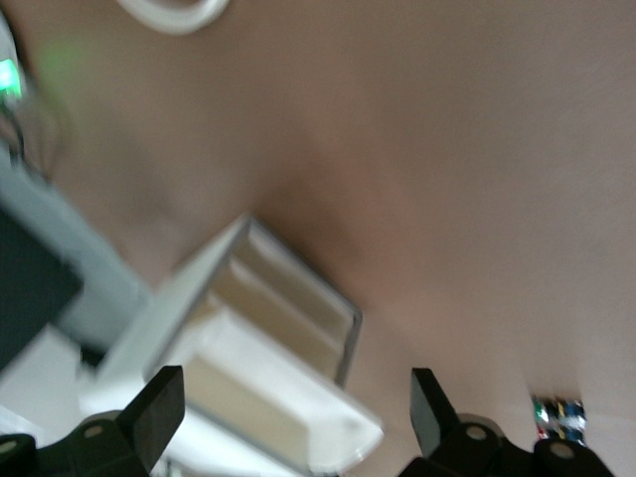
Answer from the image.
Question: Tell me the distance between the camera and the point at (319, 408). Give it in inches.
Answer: 20.3

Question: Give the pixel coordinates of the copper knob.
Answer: not in this picture

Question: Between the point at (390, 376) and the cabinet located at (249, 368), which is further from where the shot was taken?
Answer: point at (390, 376)

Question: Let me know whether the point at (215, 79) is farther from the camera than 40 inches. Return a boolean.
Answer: false

